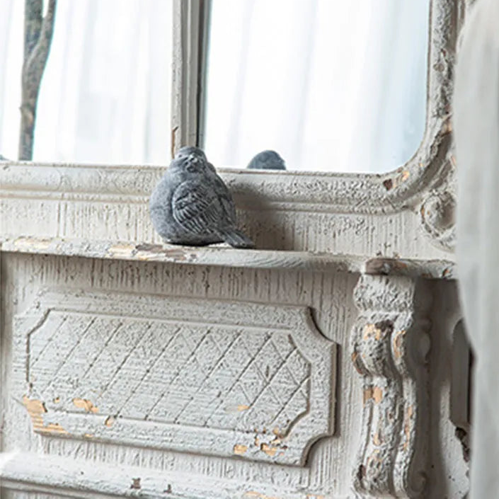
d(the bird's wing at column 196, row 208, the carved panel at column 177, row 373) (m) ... 0.22
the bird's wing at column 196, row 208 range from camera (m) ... 1.85
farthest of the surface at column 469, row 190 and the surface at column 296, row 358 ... surface at column 296, row 358
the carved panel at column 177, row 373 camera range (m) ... 1.98
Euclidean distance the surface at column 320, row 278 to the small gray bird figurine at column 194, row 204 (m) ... 0.16
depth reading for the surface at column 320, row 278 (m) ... 1.91
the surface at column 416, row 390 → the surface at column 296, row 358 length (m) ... 0.14
